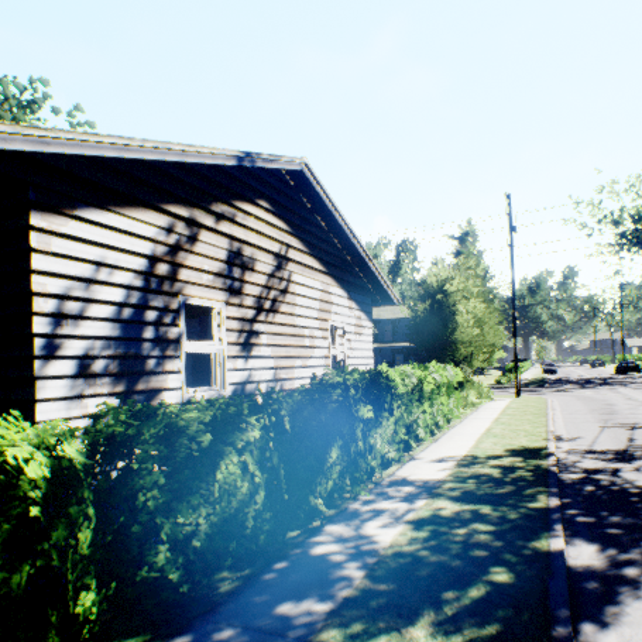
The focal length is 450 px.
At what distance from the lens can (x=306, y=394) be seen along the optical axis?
22.4 feet

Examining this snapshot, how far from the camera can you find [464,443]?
39.7ft

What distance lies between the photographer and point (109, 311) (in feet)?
19.8

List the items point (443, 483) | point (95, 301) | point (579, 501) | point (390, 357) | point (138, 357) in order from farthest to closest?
point (390, 357), point (443, 483), point (579, 501), point (138, 357), point (95, 301)

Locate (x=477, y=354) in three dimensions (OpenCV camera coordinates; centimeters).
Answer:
(709, 154, 1962)

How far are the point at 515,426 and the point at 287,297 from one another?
9641mm

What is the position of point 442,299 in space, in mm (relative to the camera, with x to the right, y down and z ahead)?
(5037, -838, 18255)

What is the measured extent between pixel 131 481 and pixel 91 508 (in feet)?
1.27

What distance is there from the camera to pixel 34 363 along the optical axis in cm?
519

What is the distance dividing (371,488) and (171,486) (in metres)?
4.53

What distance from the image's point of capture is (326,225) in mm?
11716

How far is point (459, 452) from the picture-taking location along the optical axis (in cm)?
1101

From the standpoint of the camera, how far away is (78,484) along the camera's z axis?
3.83 meters

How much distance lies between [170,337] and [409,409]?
6.48 meters

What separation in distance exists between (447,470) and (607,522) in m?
3.56

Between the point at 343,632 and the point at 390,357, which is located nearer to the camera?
the point at 343,632

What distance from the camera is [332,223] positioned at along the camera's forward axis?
11.6 meters

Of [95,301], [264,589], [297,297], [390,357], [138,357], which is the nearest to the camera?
[264,589]

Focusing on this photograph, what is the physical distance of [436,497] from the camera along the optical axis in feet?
24.2

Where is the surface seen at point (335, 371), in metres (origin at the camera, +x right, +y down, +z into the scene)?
(0.32, 1.04, 9.06)

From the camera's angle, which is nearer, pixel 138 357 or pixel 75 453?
pixel 75 453

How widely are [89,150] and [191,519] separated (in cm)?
416

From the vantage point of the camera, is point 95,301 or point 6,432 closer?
point 6,432
